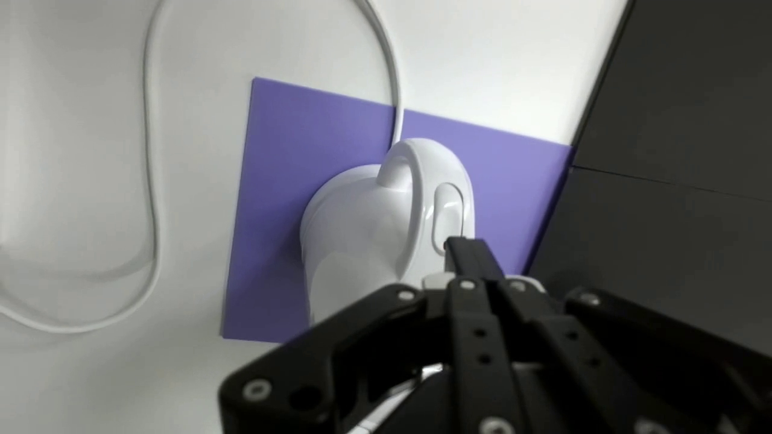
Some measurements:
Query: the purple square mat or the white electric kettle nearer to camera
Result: the white electric kettle
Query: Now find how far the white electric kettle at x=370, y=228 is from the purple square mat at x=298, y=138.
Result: 5.2 inches
